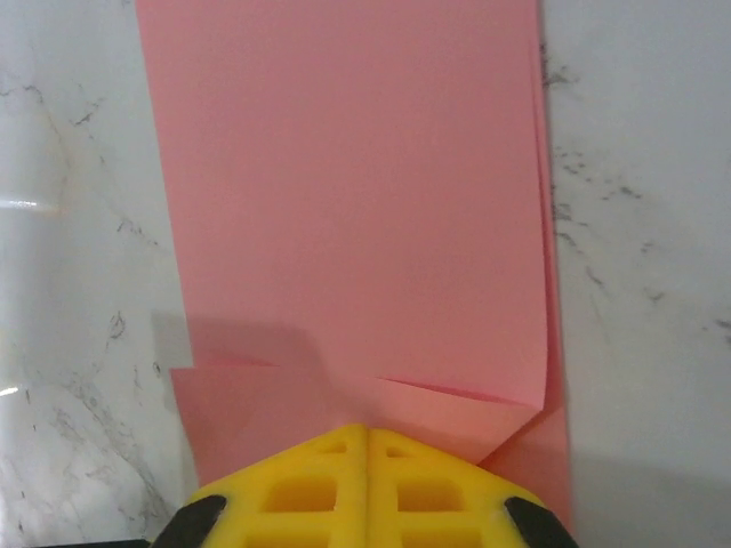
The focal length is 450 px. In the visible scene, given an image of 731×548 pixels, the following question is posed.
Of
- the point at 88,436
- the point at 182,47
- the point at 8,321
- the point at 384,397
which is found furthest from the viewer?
the point at 8,321

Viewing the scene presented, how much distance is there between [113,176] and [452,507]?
0.137 metres

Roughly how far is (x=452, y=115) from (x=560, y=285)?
0.032 metres

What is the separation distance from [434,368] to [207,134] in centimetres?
8.0

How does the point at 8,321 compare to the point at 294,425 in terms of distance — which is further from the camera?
the point at 8,321

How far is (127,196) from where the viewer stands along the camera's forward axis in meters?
0.139

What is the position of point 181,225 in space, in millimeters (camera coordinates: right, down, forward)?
(-51, -15, 124)

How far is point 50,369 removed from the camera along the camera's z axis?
0.202 metres

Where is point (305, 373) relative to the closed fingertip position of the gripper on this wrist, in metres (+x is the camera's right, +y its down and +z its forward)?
(-0.014, -0.014, 0.010)

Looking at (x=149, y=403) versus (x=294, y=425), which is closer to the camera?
(x=294, y=425)

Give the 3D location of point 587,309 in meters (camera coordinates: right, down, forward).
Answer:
(0.033, 0.005, 0.066)

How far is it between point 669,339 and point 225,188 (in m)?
0.096

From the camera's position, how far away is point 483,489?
0.216 ft

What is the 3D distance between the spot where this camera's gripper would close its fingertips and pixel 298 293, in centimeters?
3.7

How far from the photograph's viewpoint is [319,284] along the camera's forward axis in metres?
0.096

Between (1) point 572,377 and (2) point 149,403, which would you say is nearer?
(1) point 572,377

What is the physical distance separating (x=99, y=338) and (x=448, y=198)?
0.148 m

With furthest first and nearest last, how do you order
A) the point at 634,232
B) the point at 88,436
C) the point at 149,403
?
the point at 88,436, the point at 149,403, the point at 634,232

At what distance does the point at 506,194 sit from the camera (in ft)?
0.232

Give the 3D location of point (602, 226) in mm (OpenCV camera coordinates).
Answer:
(34, -7, 63)

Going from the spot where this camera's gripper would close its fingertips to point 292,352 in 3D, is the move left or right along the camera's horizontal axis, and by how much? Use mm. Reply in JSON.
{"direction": "left", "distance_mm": 17}

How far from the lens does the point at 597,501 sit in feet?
0.226

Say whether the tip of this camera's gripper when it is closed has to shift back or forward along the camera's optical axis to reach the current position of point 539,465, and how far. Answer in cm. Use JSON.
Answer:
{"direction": "back", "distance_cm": 2.0}

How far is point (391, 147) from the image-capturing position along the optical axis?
0.082 metres

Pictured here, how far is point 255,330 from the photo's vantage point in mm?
112

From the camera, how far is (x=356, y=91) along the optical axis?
0.084m

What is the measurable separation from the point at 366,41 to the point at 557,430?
2.94 inches
